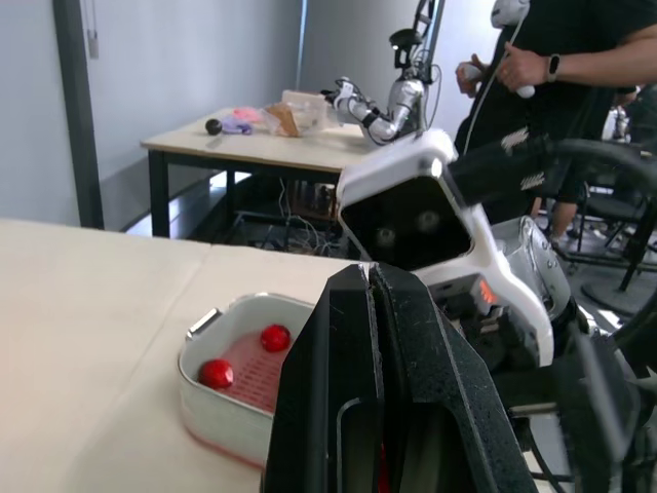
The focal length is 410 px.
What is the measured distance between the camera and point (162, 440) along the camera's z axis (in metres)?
0.34

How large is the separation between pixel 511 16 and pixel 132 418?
1.13 metres

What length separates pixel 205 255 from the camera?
0.65 m

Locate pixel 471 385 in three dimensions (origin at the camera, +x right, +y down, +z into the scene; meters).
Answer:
(0.021, 0.021, 0.061)

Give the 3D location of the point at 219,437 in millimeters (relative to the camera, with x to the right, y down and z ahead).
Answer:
(-89, 149, 318)

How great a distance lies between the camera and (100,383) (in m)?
0.38

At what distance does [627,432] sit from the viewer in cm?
12.3

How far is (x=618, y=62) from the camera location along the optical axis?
2.926 feet

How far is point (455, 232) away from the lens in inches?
5.90

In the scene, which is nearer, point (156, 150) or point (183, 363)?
point (183, 363)

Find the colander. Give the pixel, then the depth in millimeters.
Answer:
(245,359), 393 millimeters

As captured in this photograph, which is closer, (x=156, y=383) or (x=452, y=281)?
(x=452, y=281)

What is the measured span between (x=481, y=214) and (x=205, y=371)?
11.31 inches

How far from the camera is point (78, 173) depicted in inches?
43.19

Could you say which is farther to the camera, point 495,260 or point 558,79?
point 558,79

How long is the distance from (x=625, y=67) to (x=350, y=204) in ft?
3.46

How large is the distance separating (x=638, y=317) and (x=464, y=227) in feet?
0.25

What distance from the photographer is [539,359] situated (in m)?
0.15
